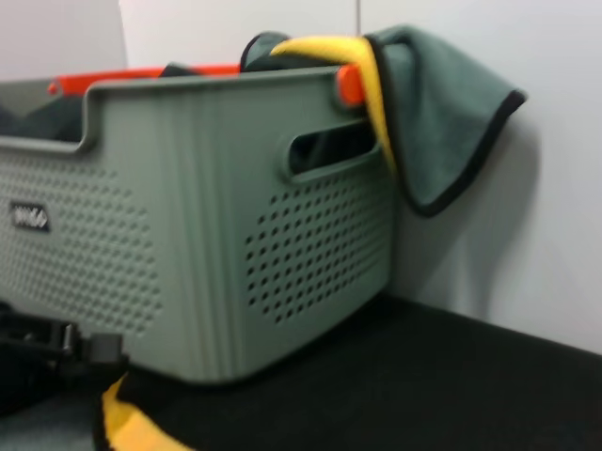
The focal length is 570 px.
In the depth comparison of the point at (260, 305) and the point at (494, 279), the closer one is the point at (260, 305).
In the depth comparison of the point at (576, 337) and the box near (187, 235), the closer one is the box near (187, 235).
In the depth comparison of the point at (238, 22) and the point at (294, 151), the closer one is the point at (294, 151).
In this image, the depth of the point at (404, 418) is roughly 35 centimetres.
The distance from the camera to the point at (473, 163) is 39 centimetres.
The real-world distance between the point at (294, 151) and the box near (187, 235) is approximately 9 centimetres.
